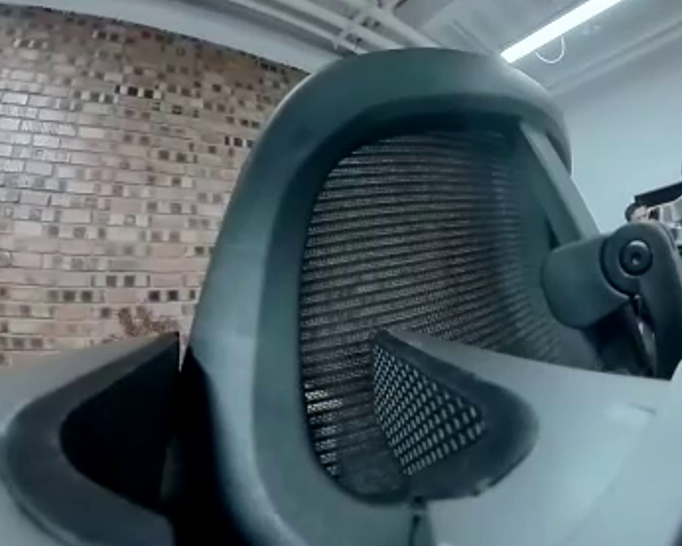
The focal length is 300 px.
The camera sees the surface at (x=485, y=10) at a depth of 70.6 inches.
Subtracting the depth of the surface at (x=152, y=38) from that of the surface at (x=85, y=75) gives -7.1 inches.
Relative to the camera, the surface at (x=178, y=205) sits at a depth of 43.5 inches.
